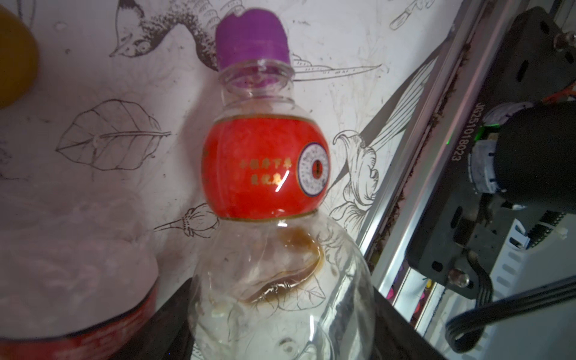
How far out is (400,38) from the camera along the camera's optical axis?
0.134 metres

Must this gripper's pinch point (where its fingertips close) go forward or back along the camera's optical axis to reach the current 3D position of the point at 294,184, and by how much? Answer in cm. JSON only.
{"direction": "back", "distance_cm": 2.0}

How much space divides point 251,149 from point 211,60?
6.5 cm

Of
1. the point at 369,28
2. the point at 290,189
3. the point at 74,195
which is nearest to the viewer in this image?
the point at 290,189

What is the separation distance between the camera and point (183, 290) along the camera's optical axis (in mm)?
83

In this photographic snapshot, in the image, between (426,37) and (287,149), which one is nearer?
(287,149)

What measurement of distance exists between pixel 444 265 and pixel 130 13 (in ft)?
0.783

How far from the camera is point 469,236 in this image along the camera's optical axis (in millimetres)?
143

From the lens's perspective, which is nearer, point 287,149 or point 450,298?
point 287,149

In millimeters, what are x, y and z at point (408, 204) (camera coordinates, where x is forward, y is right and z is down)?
(148, 95, 19)

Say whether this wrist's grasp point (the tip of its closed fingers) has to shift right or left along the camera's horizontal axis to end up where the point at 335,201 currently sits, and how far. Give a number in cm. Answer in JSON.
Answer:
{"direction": "right", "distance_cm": 3.7}

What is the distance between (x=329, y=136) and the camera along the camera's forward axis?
0.419 feet

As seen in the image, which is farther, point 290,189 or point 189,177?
point 189,177

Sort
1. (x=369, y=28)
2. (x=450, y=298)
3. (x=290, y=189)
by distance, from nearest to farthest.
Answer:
(x=290, y=189) < (x=369, y=28) < (x=450, y=298)

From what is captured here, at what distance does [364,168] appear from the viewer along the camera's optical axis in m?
0.136

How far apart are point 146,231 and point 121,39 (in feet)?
0.297

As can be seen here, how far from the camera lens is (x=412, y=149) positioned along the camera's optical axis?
145mm

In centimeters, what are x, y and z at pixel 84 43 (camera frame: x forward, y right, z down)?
(9.5, -9.1, -5.9)

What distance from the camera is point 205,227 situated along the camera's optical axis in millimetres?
115

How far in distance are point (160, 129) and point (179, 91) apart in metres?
0.021

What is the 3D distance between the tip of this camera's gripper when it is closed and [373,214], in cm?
8.5

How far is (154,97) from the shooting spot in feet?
0.339

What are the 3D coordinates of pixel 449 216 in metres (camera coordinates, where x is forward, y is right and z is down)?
(0.143, 0.121, 0.026)

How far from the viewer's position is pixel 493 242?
0.495 ft

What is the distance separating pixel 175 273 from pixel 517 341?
11.62 inches

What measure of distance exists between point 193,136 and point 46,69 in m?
0.067

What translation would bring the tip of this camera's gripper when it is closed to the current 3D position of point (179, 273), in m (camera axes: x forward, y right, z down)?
(0.018, -0.056, 0.000)
